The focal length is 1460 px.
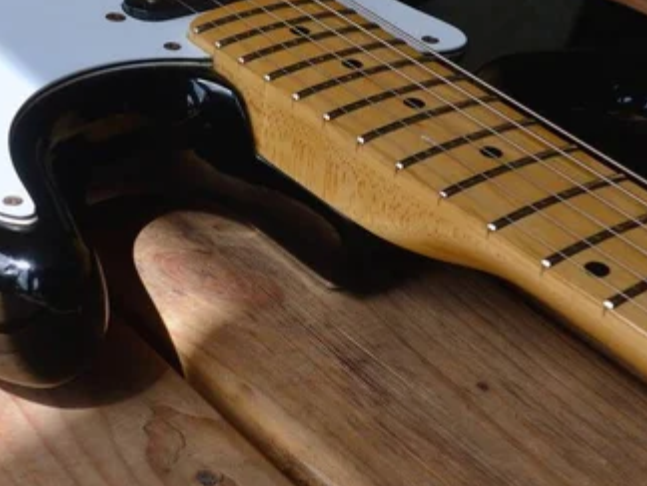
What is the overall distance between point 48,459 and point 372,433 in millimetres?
138

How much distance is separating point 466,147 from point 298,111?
3.1 inches

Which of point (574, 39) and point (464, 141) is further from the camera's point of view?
point (574, 39)

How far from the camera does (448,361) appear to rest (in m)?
0.67

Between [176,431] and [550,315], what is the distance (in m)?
0.20

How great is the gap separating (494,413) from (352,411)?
6 cm

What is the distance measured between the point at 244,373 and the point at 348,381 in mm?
47

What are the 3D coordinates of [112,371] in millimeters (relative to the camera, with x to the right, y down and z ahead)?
(-95, 57, 652)

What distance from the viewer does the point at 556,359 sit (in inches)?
26.9

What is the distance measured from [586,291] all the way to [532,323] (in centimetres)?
18

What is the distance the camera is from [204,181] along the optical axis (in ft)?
2.31

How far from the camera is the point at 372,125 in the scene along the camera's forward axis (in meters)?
0.62

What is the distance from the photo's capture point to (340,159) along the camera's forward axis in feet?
2.05

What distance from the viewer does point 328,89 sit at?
2.14 ft

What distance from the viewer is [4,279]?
58cm

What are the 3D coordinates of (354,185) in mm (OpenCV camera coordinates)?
(13, -25, 623)

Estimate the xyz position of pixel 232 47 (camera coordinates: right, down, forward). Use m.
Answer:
(-0.04, -0.09, 0.69)

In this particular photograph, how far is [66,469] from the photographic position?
0.60 meters

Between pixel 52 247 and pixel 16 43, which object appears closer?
pixel 52 247

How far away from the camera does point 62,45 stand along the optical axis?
70 centimetres
